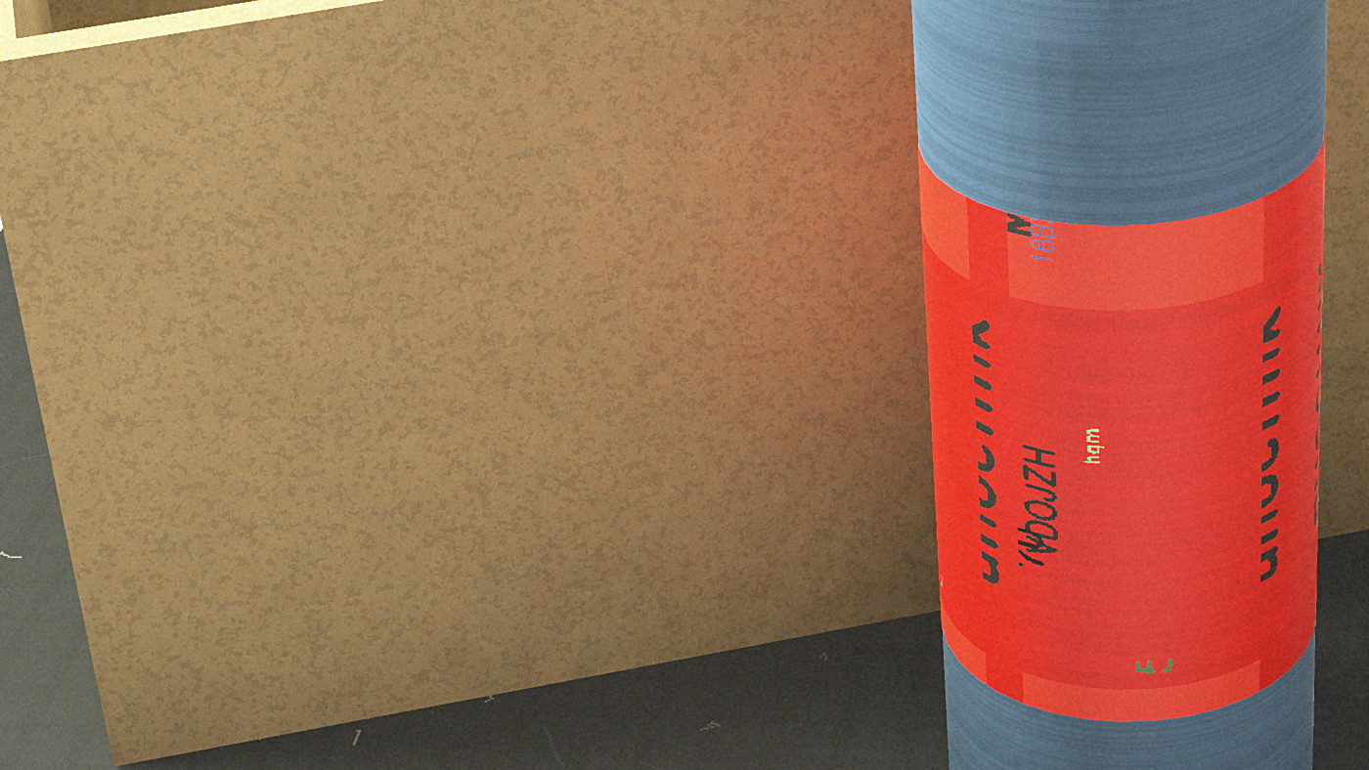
Question: Quick one: depth of the spot at (x=926, y=681)? [cm]
Answer: 74.3 cm.

Question: Quick one: depth of the spot at (x=159, y=541)? [cm]
Answer: 71.4 cm.

Question: Quick one: depth of the spot at (x=240, y=758)? [cm]
Answer: 73.9 cm.

Question: Quick one: depth of the spot at (x=1214, y=476)? [cm]
Answer: 63.2 cm.

